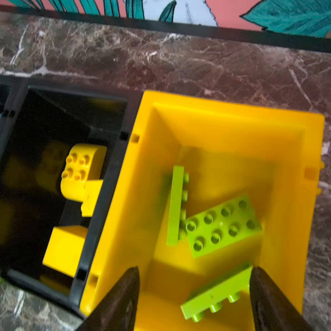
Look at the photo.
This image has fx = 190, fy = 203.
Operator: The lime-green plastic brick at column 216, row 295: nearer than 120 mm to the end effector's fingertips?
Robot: Yes.
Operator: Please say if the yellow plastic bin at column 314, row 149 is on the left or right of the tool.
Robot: Right.
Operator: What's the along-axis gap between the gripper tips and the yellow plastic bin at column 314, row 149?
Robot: Approximately 1.5 in.
